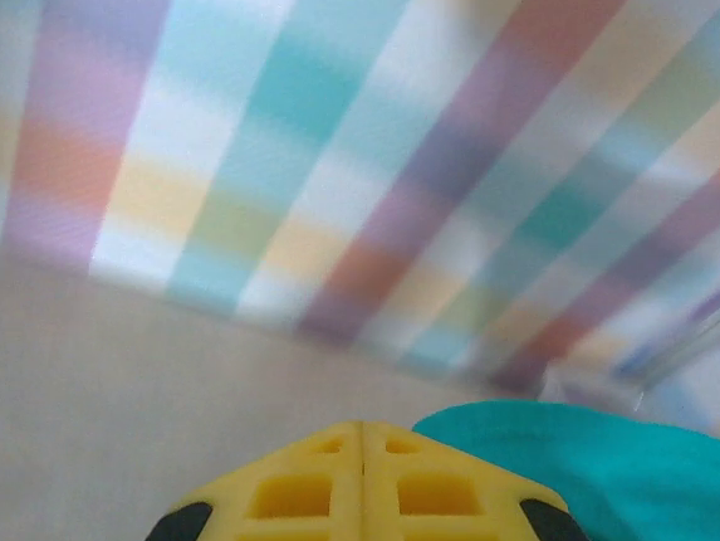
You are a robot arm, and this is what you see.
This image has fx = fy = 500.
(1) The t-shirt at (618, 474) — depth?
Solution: around 18.4 cm
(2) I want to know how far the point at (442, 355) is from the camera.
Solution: around 76.3 cm
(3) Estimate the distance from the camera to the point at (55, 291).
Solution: around 52.0 cm
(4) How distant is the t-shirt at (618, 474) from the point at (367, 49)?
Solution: around 38.8 cm
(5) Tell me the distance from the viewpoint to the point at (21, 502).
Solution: around 38.0 cm
